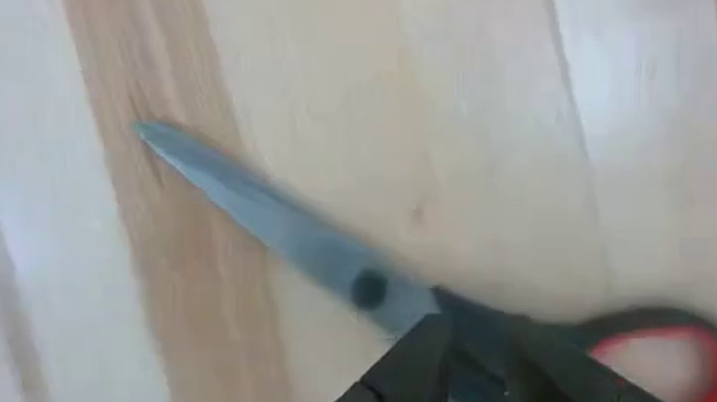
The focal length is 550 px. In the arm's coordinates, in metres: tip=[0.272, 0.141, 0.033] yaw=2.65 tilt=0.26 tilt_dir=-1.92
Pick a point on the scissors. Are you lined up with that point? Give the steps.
Scissors: pixel (347, 268)
Where the gripper would land: (468, 289)
Offset right in the image ≈ -0.035 m
Offset up in the image ≈ 0.006 m
Image right, in the arm's axes = (cos(yaw), sin(yaw)) = (cos(2.65), sin(2.65)) = (-0.882, 0.472)
Image up, in the arm's axes = (-sin(yaw), cos(yaw)) = (-0.472, -0.882)
Move = offset right * image right + offset up * image up = -0.035 * (-0.882, 0.472) + 0.006 * (-0.472, -0.882) = (0.028, -0.022) m
Goal = tip + move = (0.272, 0.141) + (0.028, -0.022) = (0.300, 0.119) m
Length of the move = sqrt(0.028^2 + (-0.022)^2) = 0.036 m
Lined up (within 0.02 m)? 0.036 >= 0.02, so no
